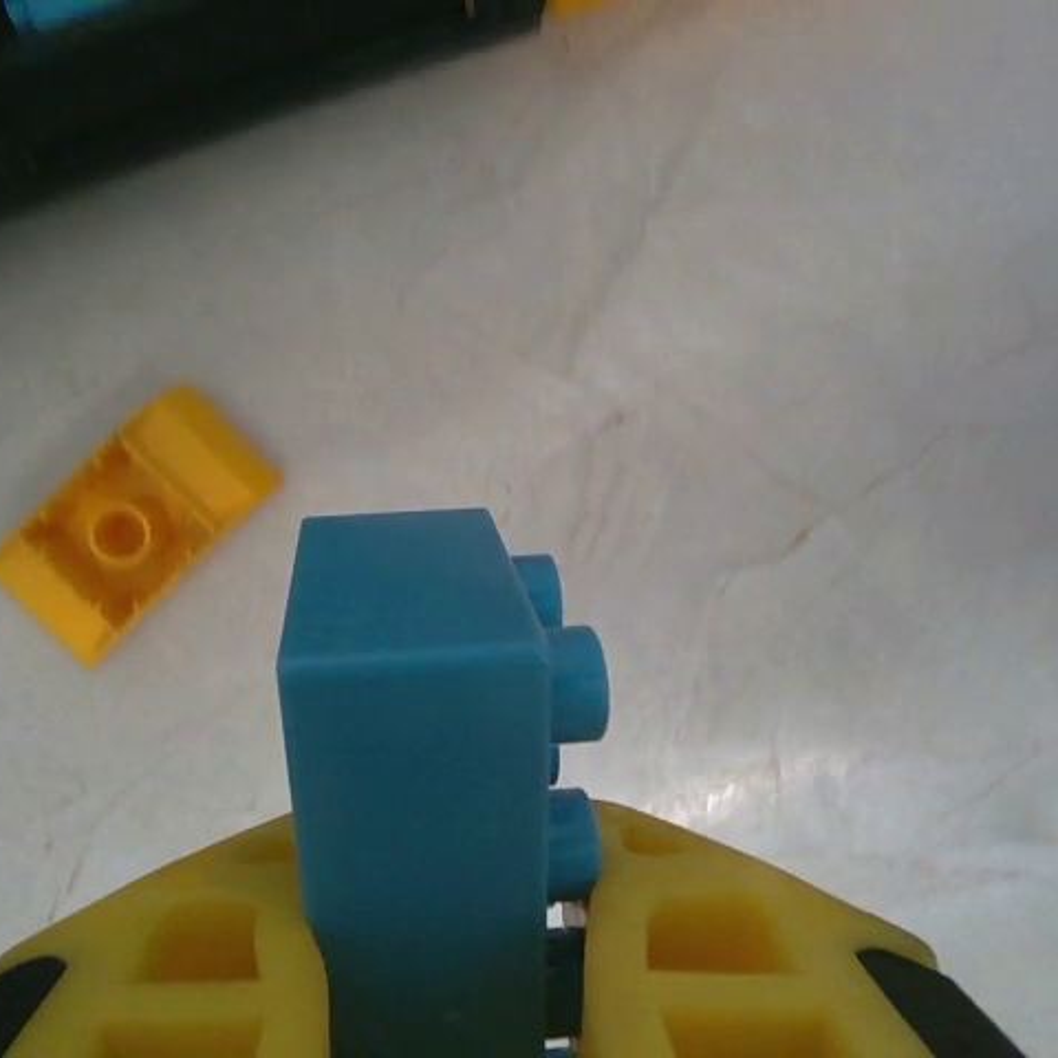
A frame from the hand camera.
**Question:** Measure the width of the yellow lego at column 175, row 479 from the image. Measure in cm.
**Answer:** 3.1 centimetres, roughly.

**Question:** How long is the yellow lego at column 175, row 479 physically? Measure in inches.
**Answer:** around 2.3 inches

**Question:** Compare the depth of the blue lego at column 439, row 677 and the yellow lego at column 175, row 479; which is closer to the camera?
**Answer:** The blue lego sits closer.

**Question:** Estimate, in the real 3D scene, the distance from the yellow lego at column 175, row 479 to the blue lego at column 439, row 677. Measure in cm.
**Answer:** It comes to 13.8 centimetres.

